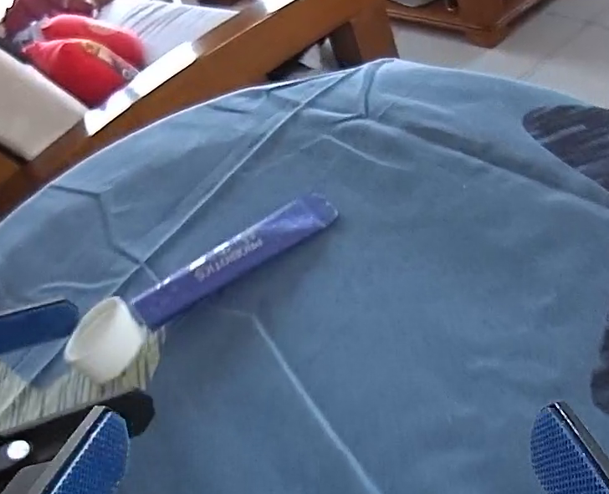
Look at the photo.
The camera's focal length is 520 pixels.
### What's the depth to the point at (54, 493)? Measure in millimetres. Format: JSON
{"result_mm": 77}

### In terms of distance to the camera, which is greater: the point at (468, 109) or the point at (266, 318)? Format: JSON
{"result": "point at (468, 109)"}

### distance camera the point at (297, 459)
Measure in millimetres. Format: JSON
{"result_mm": 158}

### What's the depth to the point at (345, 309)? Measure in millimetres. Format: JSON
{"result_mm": 191}

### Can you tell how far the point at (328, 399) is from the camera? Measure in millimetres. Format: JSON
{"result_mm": 169}

